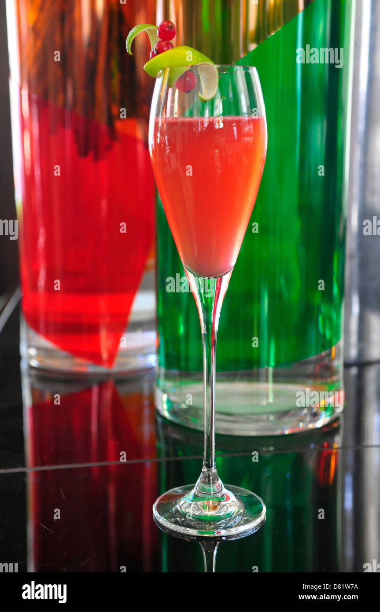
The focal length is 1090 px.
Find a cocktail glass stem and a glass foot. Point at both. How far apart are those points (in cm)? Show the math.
Cocktail glass stem: at (208, 329), depth: about 57.3 cm
Glass foot: at (209, 513), depth: about 55.0 cm
Difference across the image: about 9.3 cm
Depth difference = 57.3 - 55.0 = 2.3 cm
Total distance = sqrt(difference across the image^2 + depth difference^2) = sqrt(9.3^2 + 2.3^2) = 9.6 cm
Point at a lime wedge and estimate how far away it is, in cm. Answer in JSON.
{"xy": [177, 63], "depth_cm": 53.3}
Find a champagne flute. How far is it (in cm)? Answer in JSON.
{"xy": [208, 251], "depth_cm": 55.1}
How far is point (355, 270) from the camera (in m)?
0.775
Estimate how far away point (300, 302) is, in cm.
65.9
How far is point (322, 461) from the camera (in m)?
0.618
